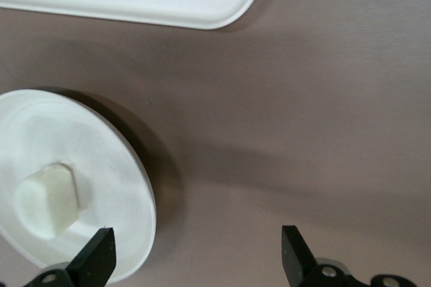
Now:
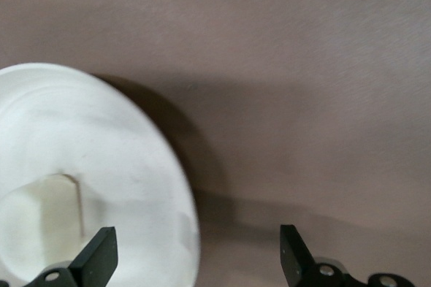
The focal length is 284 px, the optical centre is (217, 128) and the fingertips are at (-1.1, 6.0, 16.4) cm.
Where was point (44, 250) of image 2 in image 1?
[52, 218]
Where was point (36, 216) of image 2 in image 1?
[43, 196]
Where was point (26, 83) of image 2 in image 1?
[26, 99]
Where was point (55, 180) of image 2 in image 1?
[54, 169]
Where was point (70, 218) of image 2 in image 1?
[68, 195]
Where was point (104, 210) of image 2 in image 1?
[93, 189]
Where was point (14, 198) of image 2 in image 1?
[27, 183]
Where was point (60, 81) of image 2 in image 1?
[51, 98]
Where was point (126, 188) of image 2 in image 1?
[107, 174]
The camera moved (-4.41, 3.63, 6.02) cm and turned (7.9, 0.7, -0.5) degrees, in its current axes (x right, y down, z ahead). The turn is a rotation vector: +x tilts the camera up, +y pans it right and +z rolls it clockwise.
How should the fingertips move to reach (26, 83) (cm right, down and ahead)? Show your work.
Match in image 1: (26, 99)
Lens distortion: small
Without the rotation = (26, 99) rotated by (-7.9, -0.7, 0.5) degrees = (22, 137)
Disparity in y = 137 - 83 = 54 px
Pixels from centre = 137 - 128 = 9 px
Depth = (focal length × move down - pixels from centre × move ahead) / disparity = (284 × 3.63 - 9 × 6.02) / 54 = (1030.92 - 54.18) / 54 = 976.74 / 54 = 18.1 cm
Right of the camera = (x - centre x) × depth / focal length = (26 - 217) × 18.1 / 284 = -12.2 cm
Down from the camera = (y - centre y) × depth / focal length = (83 - 128) × 18.1 / 284 = -2.9 cm
From the fingertips = (right, down, depth) - fingertips = (-12.2, -2.9, 18.1) - (-1.1, 6.0, 16.4) = (-11.1, -8.9, 1.7) cm
If I closed now, would that point be between the fingertips? no
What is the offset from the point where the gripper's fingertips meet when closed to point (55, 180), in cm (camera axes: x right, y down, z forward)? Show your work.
Match in image 1: (54, 169)
Lens distortion: small
Without the rotation = (54, 169) rotated by (-7.9, -0.7, 0.5) degrees = (44, 209)
Disparity in y = 209 - 180 = 29 px
Pixels from centre = 209 - 128 = 81 px
Depth = (focal length × move down - pixels from centre × move ahead) / disparity = (284 × 3.63 - 81 × 6.02) / 29 = (1030.92 - 487.62) / 29 = 543.3 / 29 = 18.7 cm
Right of the camera ≈ -10.8 cm
Down from the camera ≈ 3.5 cm
From the fingertips = (right, down, depth) - fingertips = (-10.8, 3.5, 18.7) - (-1.1, 6.0, 16.4) = (-9.7, -2.5, 2.3) cm
If I closed now, would that point be between the fingertips? no
